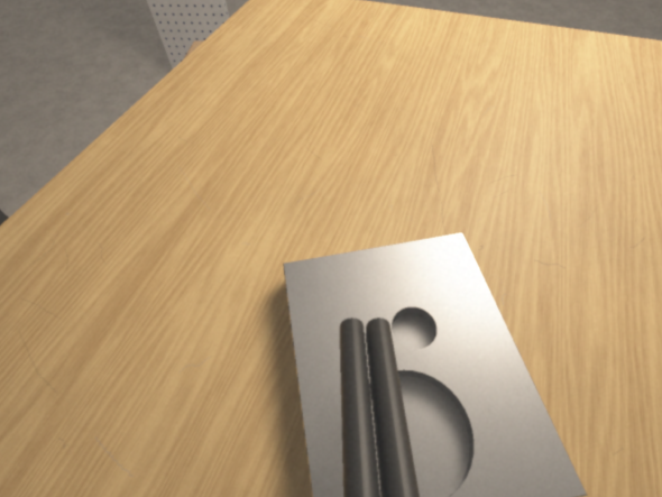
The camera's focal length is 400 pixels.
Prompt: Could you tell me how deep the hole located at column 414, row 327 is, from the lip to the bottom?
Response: 7 millimetres

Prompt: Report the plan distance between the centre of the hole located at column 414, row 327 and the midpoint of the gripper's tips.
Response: 26 millimetres

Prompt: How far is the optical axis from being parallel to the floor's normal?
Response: 35 deg

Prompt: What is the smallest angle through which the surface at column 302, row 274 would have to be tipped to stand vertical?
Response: 90 deg

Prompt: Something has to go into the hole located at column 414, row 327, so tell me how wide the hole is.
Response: 17 millimetres

